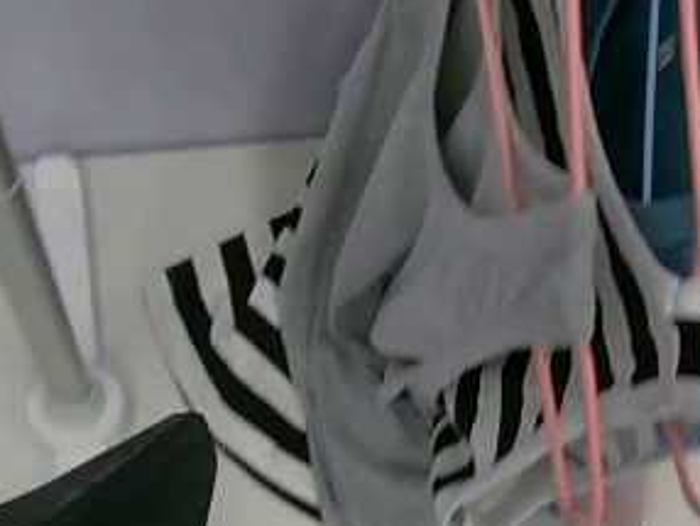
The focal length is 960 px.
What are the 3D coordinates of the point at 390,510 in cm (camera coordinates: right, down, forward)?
(2.4, 14.5, 55.5)

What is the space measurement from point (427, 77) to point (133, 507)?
336 millimetres

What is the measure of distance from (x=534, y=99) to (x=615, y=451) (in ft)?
0.498

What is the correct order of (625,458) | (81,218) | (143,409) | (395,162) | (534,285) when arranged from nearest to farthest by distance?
(534,285) < (625,458) < (395,162) < (143,409) < (81,218)

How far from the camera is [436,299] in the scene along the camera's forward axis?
1.329ft

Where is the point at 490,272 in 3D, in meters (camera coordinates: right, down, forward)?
(0.053, 0.004, 0.352)

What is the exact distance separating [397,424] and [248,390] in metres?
0.117

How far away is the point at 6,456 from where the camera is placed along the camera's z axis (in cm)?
60.6

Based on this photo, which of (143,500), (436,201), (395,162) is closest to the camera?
(143,500)

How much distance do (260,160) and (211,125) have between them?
4.2 cm

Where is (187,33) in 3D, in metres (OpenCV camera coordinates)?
(-0.099, -0.144, 0.632)

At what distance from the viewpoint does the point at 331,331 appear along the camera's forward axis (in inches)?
23.13

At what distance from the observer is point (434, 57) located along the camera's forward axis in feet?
1.377

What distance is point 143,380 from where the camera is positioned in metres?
0.634

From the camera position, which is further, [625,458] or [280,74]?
[280,74]

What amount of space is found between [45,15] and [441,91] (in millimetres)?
284

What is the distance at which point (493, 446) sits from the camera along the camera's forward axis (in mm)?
421

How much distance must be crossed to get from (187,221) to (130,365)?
114 millimetres

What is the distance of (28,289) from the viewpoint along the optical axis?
463 millimetres

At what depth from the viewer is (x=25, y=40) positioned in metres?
0.619

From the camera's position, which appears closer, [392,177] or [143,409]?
[392,177]

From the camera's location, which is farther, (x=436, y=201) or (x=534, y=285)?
(x=436, y=201)

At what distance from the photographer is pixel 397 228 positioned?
493 millimetres
